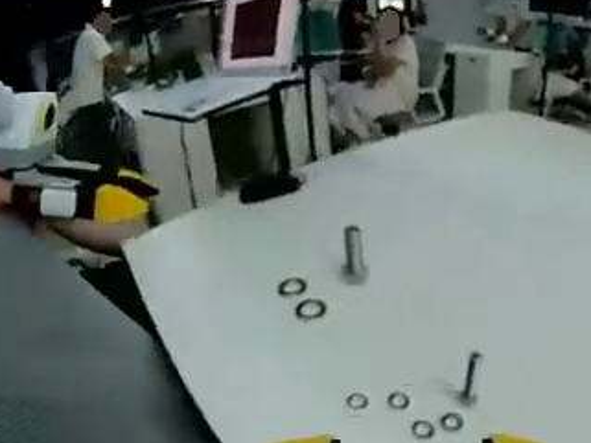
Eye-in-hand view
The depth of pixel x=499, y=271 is 0.43 m.
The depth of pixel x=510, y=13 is 4.18 m.
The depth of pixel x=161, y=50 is 4.19 m.
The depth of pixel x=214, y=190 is 2.31 m.
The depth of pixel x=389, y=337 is 0.37 m.
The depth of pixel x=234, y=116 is 2.30 m.
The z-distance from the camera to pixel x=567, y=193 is 0.59 m.
